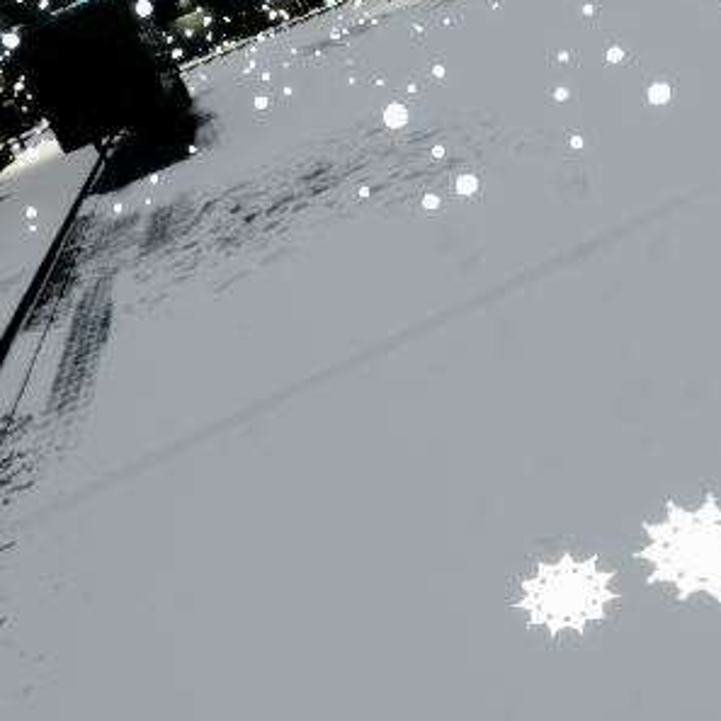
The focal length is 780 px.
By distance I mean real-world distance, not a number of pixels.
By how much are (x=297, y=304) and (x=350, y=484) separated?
2.99m

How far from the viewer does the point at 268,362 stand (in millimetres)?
6499

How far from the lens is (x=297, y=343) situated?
6607 millimetres

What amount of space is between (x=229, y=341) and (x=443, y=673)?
4.36m

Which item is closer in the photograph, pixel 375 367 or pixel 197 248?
pixel 375 367

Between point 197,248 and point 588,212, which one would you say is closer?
point 588,212

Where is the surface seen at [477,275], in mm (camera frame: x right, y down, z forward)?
(956, -737, 6377)

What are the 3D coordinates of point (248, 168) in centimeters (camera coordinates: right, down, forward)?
(-206, -358, 1388)

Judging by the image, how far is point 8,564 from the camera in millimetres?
5403

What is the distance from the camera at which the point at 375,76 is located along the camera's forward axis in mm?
17893

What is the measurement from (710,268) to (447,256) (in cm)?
240

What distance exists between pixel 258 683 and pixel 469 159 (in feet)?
22.9

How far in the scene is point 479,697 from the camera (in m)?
3.26

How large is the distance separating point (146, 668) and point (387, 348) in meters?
2.71

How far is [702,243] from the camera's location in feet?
17.9

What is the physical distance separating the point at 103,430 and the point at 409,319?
271cm

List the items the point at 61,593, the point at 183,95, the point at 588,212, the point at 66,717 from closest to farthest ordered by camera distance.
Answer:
the point at 66,717, the point at 61,593, the point at 588,212, the point at 183,95

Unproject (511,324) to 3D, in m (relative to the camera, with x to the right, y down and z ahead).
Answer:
(1.06, -0.30, 5.53)

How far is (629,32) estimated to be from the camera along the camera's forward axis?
11.8m

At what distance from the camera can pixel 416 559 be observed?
3.99m

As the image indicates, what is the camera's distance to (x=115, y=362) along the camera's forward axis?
7879 mm

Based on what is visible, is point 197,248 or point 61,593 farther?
point 197,248

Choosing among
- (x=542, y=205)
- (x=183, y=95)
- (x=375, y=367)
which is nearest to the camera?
(x=375, y=367)
